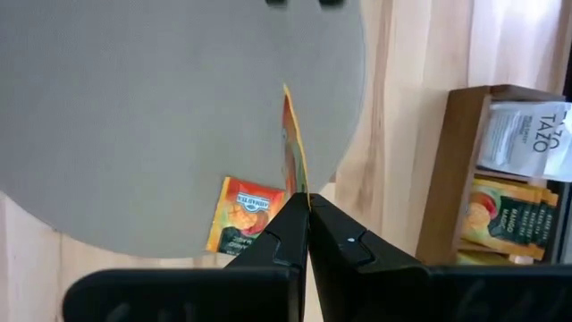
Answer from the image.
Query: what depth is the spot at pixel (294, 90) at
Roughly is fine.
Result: 11 in.
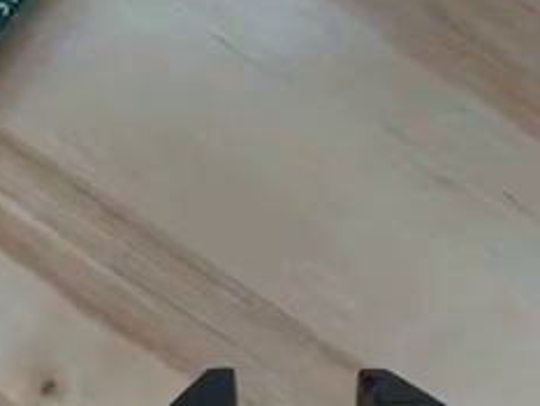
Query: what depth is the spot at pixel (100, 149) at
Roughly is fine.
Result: 6 in.
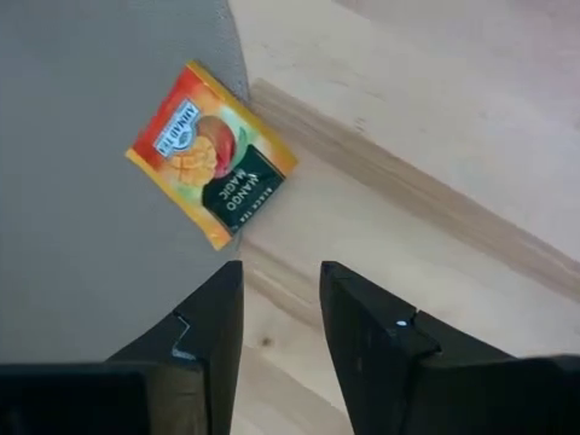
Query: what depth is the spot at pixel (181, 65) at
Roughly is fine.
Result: 8 in.
